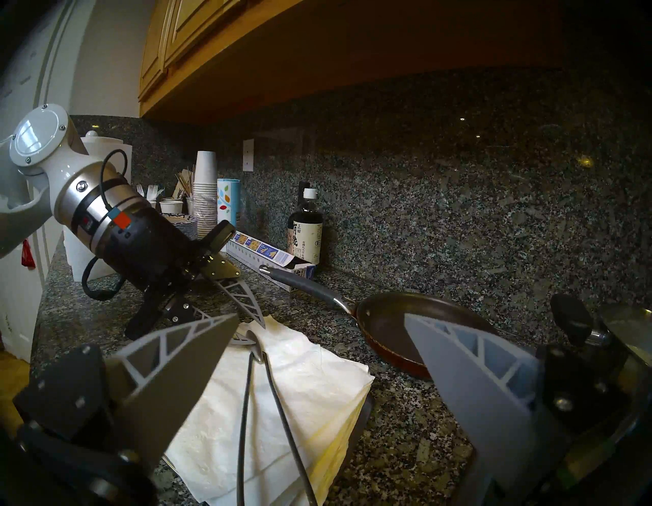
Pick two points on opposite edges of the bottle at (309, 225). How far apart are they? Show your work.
Actual span ≈ 7.0 cm
Endpoints: (292, 224), (322, 227)
Apparent span = √((322 − 292)² + (227 − 224)²) = 30 px
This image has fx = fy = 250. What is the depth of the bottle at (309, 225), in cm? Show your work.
Distance from the camera = focal length × actual span / apparent span = 250 × 7.0 / 30 = 58.3 cm
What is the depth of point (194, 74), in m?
0.513
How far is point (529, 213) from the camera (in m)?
0.358
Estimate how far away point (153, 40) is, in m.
0.699
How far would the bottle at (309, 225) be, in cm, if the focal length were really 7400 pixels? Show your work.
Distance from the camera = focal length × actual span / apparent span = 7400 × 7.0 / 30 = 1726.7 cm
